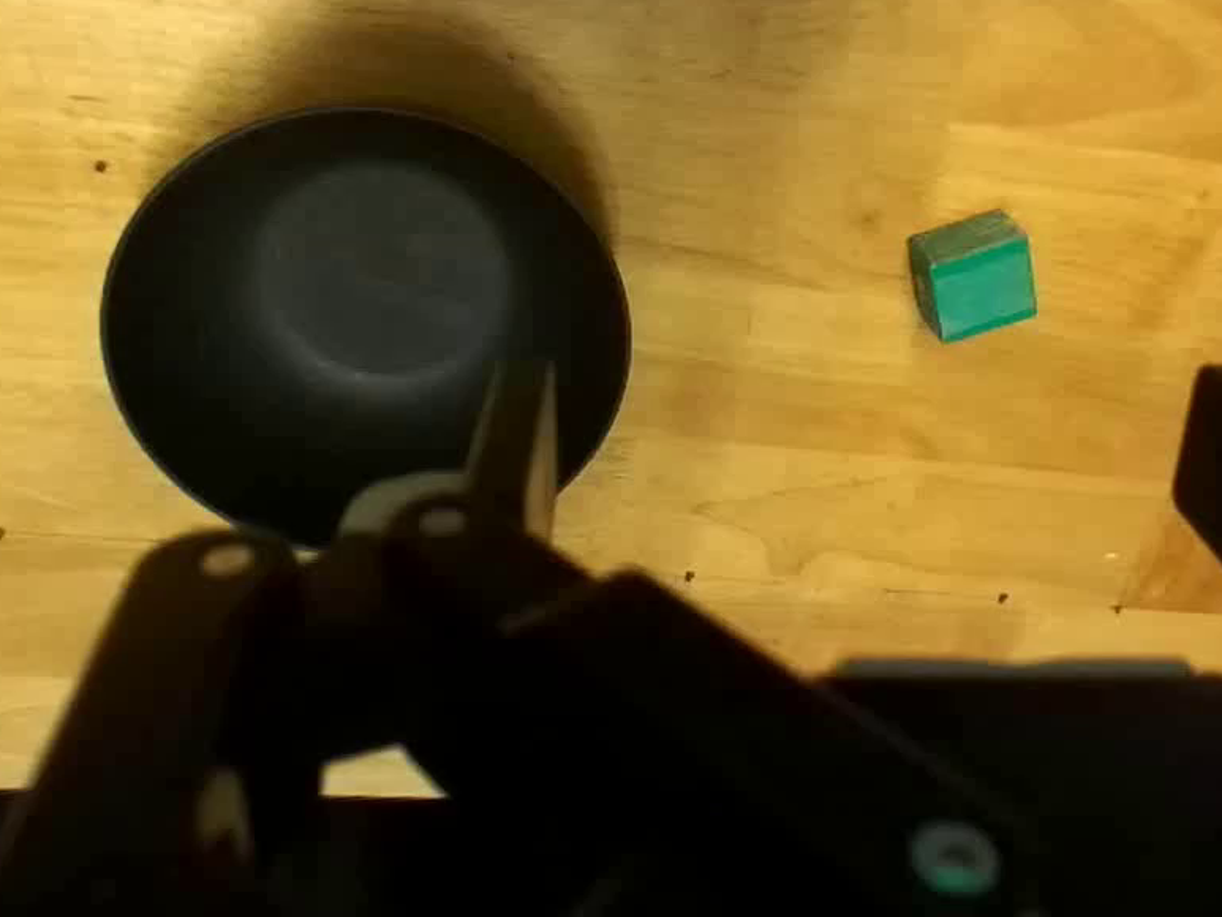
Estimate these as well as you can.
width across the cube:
45mm
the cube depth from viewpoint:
441mm
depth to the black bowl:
426mm
